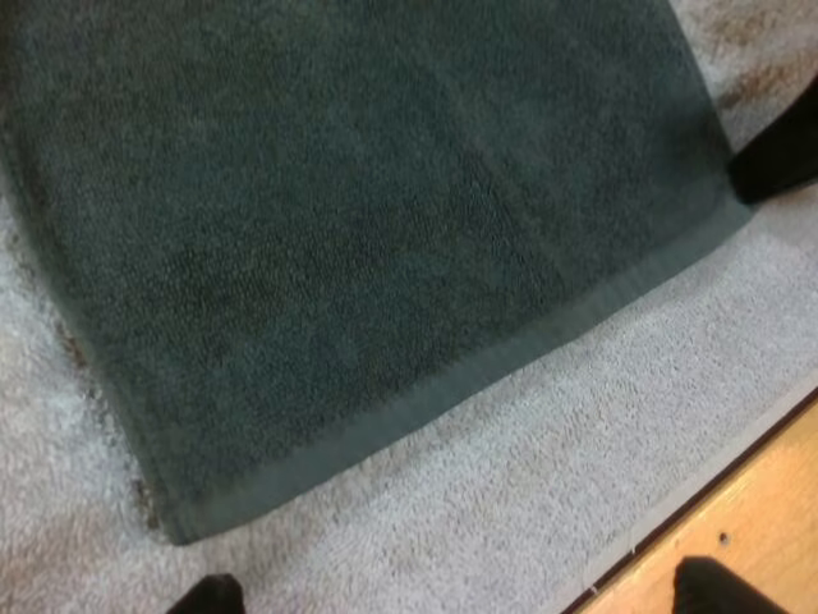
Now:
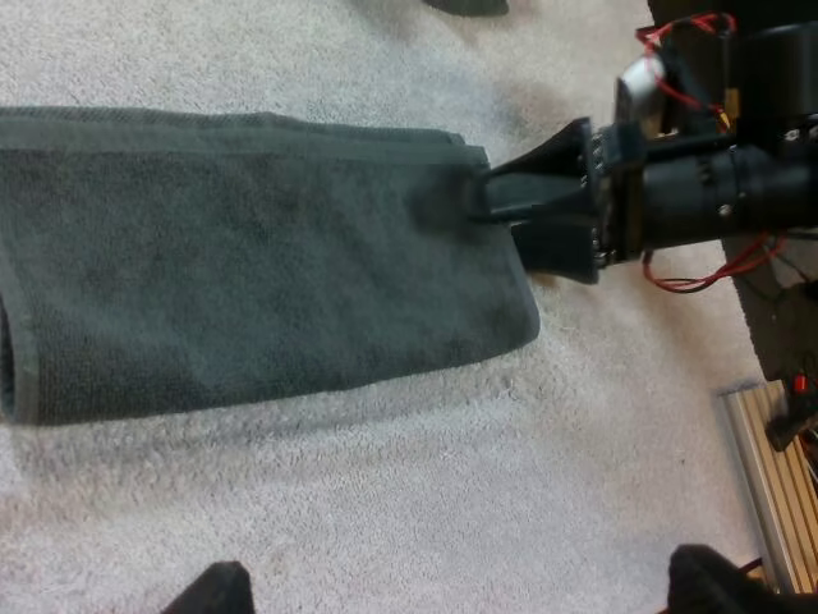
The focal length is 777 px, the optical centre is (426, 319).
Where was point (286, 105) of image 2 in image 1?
out of view
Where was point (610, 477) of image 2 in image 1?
out of view
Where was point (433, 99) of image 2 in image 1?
out of view
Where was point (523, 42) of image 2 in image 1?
out of view
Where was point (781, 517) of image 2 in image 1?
out of view
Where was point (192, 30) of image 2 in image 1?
out of view
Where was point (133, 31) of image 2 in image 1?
out of view
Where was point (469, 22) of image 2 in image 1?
out of view
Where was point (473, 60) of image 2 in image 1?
out of view
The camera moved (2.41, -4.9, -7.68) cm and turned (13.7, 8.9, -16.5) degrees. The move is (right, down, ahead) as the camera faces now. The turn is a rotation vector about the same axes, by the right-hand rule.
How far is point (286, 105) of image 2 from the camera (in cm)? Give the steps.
In image 1: out of view, so can't triangulate
Depth ≈ 33.3 cm
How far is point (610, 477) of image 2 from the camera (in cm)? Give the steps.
In image 1: out of view, so can't triangulate
Depth ≈ 42.6 cm
